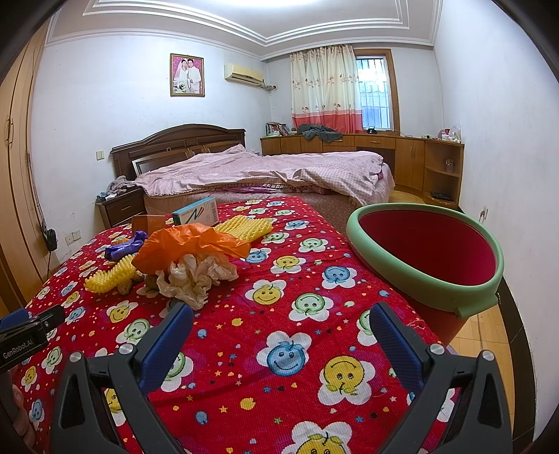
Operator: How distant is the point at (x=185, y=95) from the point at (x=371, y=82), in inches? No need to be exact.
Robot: Roughly 112 in
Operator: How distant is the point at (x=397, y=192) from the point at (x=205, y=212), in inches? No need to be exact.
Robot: Roughly 113 in
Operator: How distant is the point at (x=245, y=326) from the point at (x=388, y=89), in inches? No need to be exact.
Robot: Roughly 151 in
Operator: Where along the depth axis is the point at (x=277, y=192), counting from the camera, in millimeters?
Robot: Roughly 1010 mm
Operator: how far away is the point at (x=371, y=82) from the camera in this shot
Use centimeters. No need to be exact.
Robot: Roughly 254 cm
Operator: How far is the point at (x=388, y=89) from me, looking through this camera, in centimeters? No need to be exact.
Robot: Roughly 246 cm
